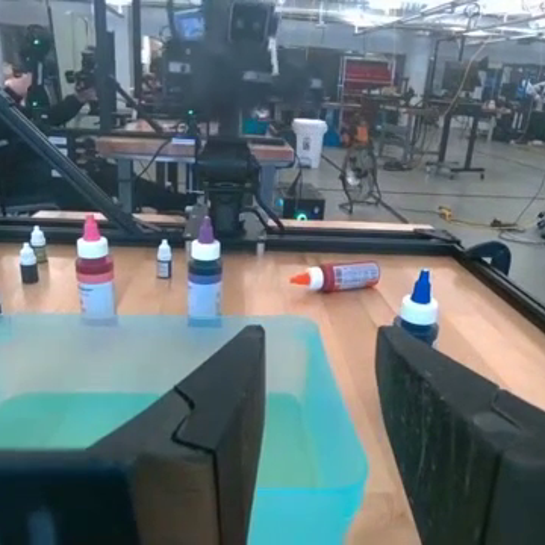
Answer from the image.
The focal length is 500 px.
Tell me the distance between the camera and the teal bin near <44, 379>. (Unit: inches)
15.4 in
How much further along its pointing direction must the tool tip go to reach the level of the blue bottle near <418, 317>, in inches?
9.6 in
Which direction and how far sideways to align the fingertips with the teal bin near <44, 379>, in inches?
7.8 in left
Looking at the image, how far left or right of the fingertips is the blue bottle near <418, 317>, in inches?
3.7 in right
how about the teal bin near <44, 379>, up or down from the tool axis in the gripper cam?
Down
